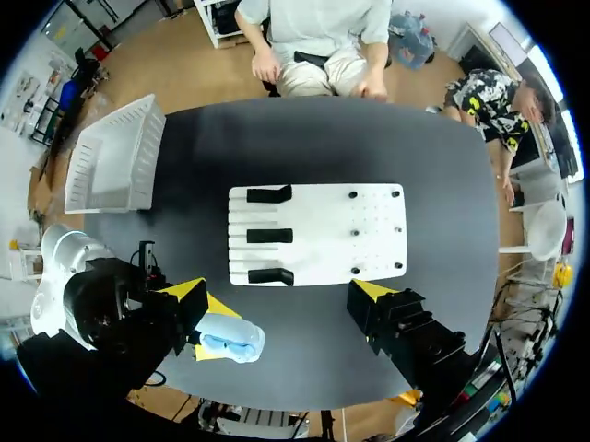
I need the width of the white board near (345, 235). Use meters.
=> 0.159 m
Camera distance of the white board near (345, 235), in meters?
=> 0.294 m
